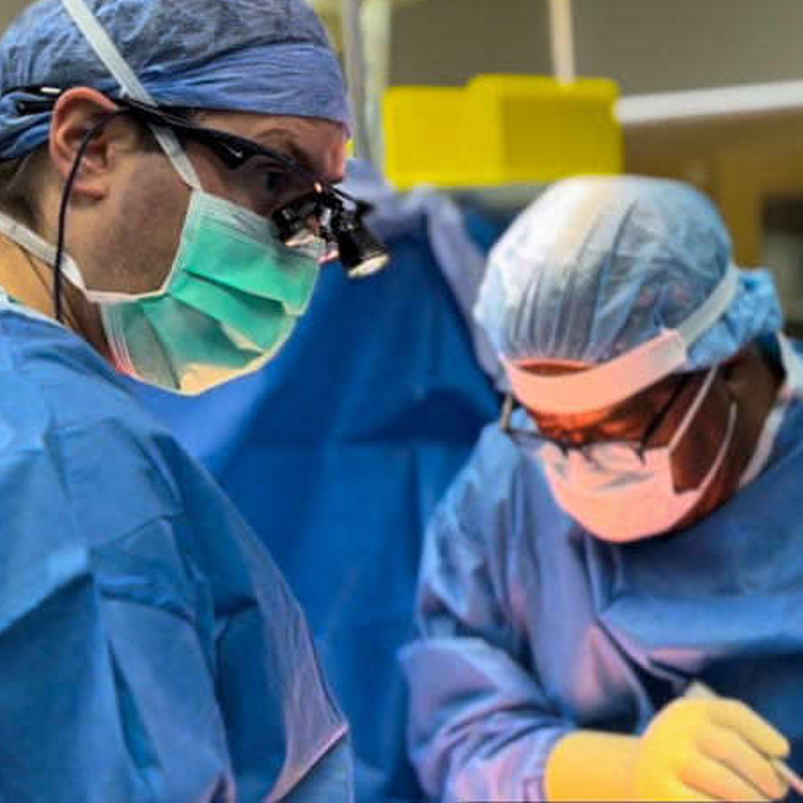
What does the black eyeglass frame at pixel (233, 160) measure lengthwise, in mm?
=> 210 millimetres
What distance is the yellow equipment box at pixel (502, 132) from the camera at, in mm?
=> 1863 millimetres
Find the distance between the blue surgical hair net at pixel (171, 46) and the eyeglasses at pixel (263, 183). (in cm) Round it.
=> 9 centimetres
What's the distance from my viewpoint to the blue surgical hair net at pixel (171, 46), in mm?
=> 1033 millimetres
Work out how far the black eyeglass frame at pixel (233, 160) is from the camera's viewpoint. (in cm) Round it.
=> 104 centimetres
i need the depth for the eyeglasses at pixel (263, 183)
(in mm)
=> 1064 millimetres
